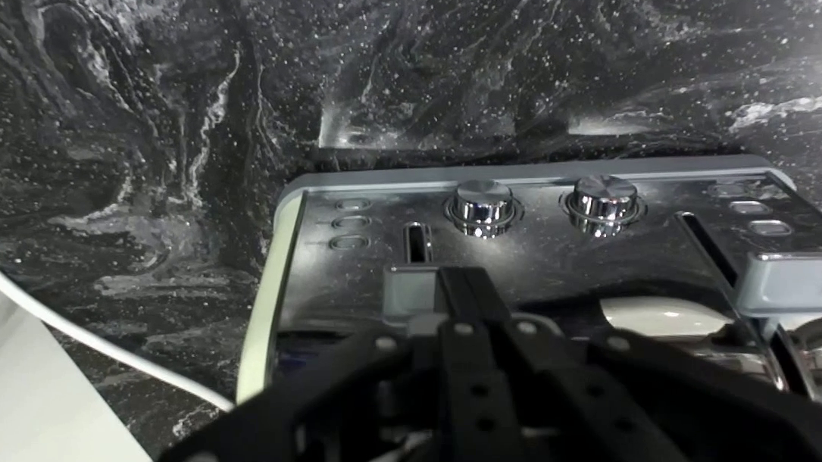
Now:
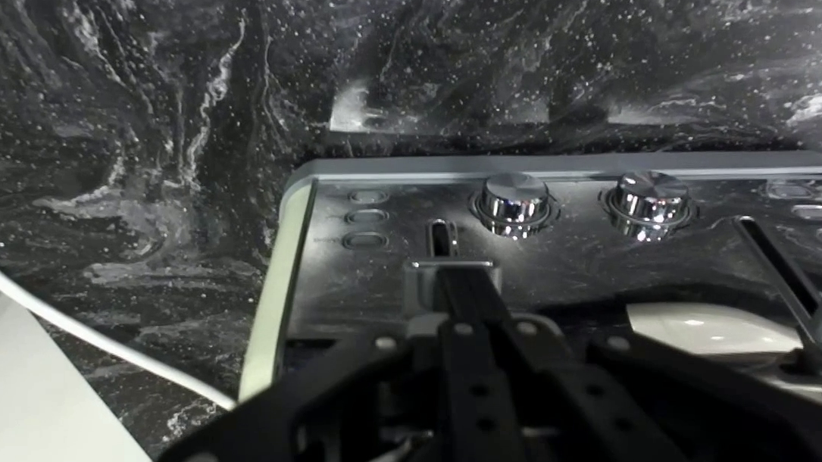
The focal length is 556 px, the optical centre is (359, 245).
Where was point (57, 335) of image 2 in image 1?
[69, 345]
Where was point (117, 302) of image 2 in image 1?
[125, 312]
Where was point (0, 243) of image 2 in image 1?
[17, 259]
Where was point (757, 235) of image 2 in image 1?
[697, 229]
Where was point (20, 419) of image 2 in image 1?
[28, 438]
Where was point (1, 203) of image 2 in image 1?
[19, 222]
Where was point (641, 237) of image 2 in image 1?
[598, 234]
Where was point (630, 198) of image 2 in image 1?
[586, 199]
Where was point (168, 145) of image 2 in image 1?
[172, 164]
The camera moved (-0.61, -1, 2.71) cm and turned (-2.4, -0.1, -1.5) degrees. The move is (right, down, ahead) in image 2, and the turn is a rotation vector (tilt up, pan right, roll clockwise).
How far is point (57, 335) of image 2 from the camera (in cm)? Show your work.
Same point in image 1: (69, 345)
Lens distortion: small
Without the rotation = (69, 345) rotated by (2.4, 0.1, 1.5) degrees = (70, 314)
Parallax in y = 314 - 335 = -21 px
Pixels from centre = 314 - 245 = 69 px
Depth = (focal length * move down - pixels from centre * move ahead) / parallax = (556 * (-1) - 69 * 2.71) / (-21) = (-556 - 186.99) / (-21) = -742.99 / (-21) = 35.4 cm
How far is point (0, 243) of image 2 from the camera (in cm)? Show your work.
Same point in image 1: (17, 259)
Lens distortion: small
Without the rotation = (17, 259) rotated by (2.4, 0.1, 1.5) degrees = (18, 227)
Parallax in x = 18 - 0 = 18 px
Pixels from centre = 18 - 359 = -341 px
Depth = (focal length * move right - pixels from centre * move ahead) / parallax = (556 * (-0.61) - (-341) * 2.71) / 18 = (-339.16 - (-924.11)) / 18 = 584.95 / 18 = 32.5 cm
